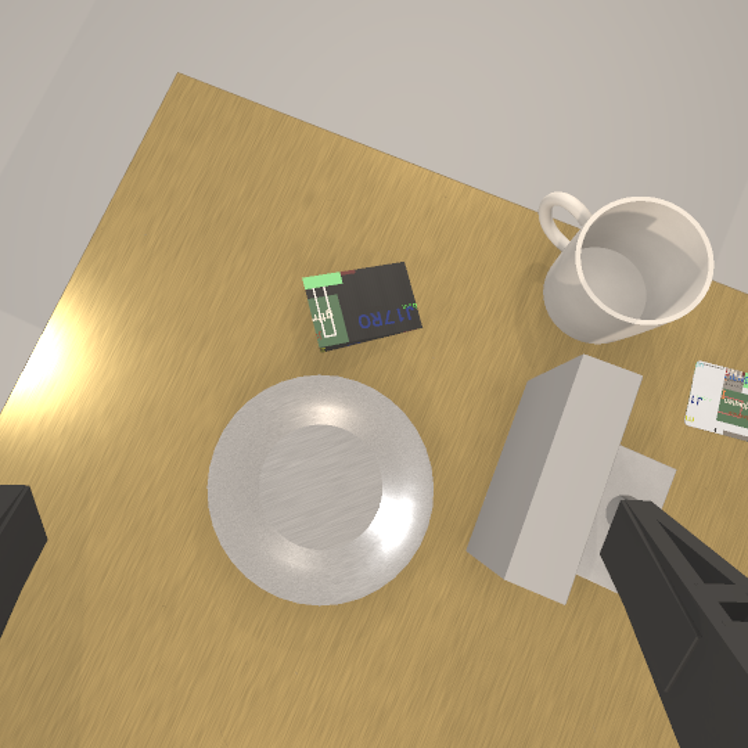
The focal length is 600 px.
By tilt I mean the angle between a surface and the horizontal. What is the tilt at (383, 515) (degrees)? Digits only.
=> 23
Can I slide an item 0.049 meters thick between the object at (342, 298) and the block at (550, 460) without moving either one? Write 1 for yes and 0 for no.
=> 1
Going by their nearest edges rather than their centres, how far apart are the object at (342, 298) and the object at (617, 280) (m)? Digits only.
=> 0.103
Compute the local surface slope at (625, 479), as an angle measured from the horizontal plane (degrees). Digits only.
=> 0
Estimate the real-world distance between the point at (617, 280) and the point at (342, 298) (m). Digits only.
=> 0.226
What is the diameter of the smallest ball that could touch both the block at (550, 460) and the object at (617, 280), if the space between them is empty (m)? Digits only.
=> 0.043
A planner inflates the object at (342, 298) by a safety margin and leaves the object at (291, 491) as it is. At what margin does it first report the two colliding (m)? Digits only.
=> 0.022
